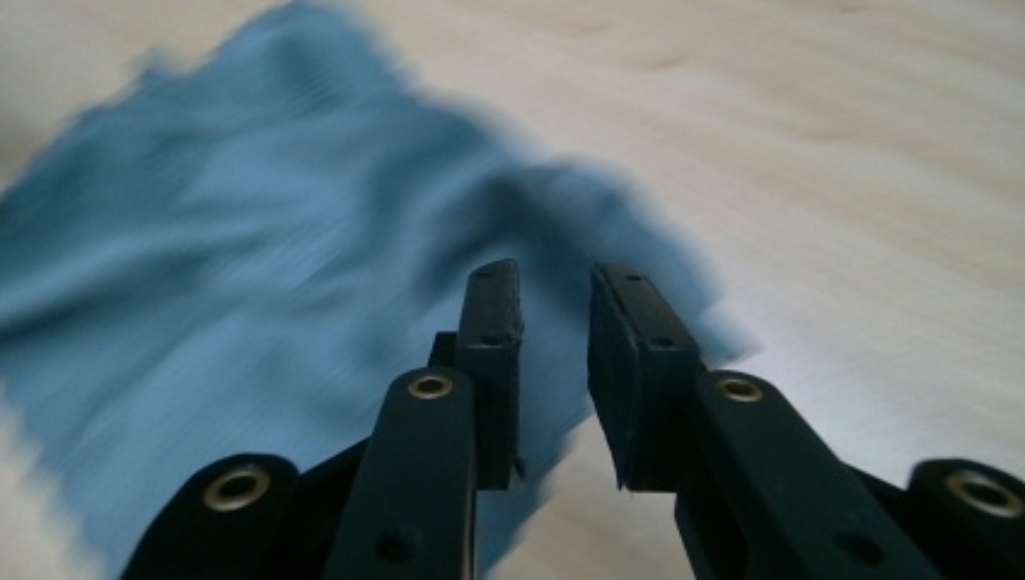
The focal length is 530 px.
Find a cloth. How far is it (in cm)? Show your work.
Position in the image: (255, 221)
Opposite edges: (80, 519), (507, 148)
Apparent size = sqrt((507 - 80)^2 + (519 - 148)^2) = 566 px
Real size: about 17.0 cm
Depth = focal length * real size / apparent size = 530 * 17.0 / 566 = 15.9 cm
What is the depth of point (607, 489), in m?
0.141
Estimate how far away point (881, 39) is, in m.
0.197
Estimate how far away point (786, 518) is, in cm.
5.0
